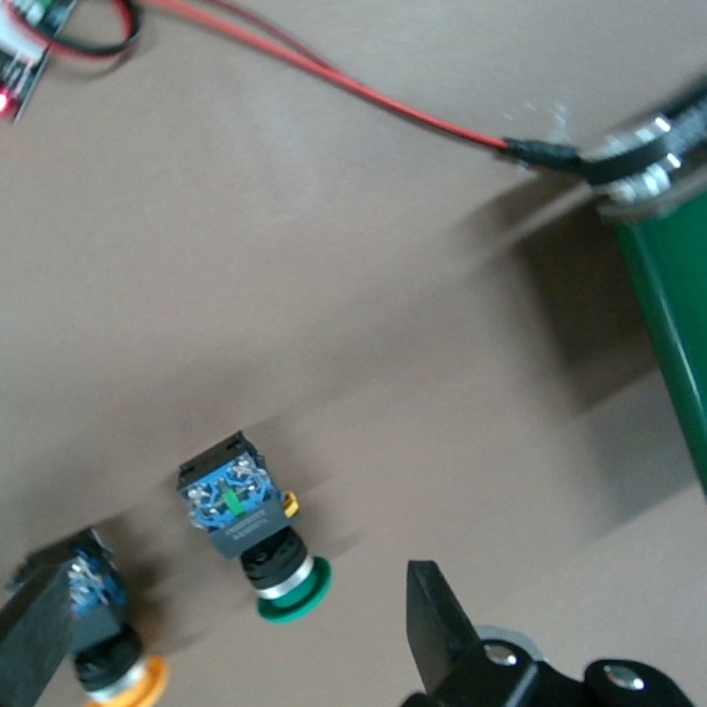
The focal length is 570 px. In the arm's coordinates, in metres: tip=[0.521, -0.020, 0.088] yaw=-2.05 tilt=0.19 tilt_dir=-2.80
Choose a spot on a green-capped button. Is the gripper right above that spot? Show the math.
Green-capped button: at (252, 530)
Where the gripper would land: (228, 475)
Error right in the picture ≈ 0.009 m
Error up in the picture ≈ -0.024 m
Picture right, in the arm's axes = (cos(yaw), sin(yaw)) = (cos(-2.05), sin(-2.05)) = (-0.461, -0.887)
Picture up, in the arm's axes = (-sin(yaw), cos(yaw)) = (0.887, -0.461)
Move = error right × picture right + error up × picture up = 0.009 × (-0.461, -0.887) + (-0.024) × (0.887, -0.461) = (-0.025, 0.003) m
Target = tip + move = (0.521, -0.020) + (-0.025, 0.003) = (0.496, -0.017) m
Distance to move = √((-0.025)² + 0.003²) = 0.025 m
Lined up (within 0.02 m)? 0.025 ≥ 0.02, so no
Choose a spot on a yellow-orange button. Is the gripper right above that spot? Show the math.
Yellow-orange button: at (112, 648)
Where the gripper would land: (228, 475)
Error right in the picture ≈ -0.053 m
Error up in the picture ≈ -0.078 m
Picture right, in the arm's axes = (cos(yaw), sin(yaw)) = (cos(-2.05), sin(-2.05)) = (-0.461, -0.887)
Picture up, in the arm's axes = (-sin(yaw), cos(yaw)) = (0.887, -0.461)
Move = error right × picture right + error up × picture up = -0.053 × (-0.461, -0.887) + (-0.078) × (0.887, -0.461) = (-0.045, 0.083) m
Target = tip + move = (0.521, -0.020) + (-0.045, 0.083) = (0.476, 0.063) m
Distance to move = √((-0.045)² + 0.083²) = 0.094 m
Lined up (within 0.02 m)? 0.094 ≥ 0.02, so no
